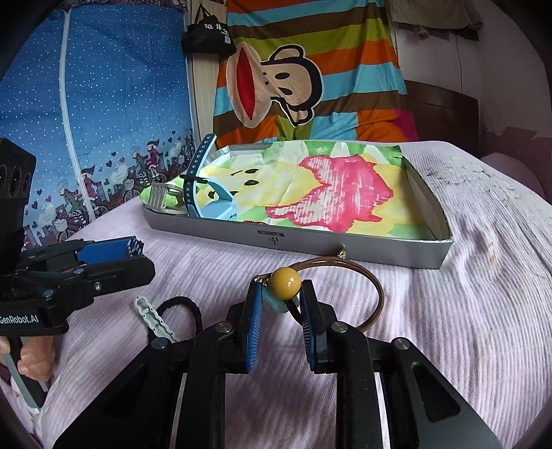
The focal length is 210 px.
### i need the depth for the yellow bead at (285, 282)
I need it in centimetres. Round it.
The yellow bead at (285, 282) sits about 11 cm away.

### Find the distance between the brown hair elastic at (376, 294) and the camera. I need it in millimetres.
Estimated at 136 mm.

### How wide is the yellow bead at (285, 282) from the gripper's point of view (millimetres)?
I'd put it at 17 mm.

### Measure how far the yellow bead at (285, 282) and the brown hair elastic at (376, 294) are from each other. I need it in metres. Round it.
Around 0.07 m.

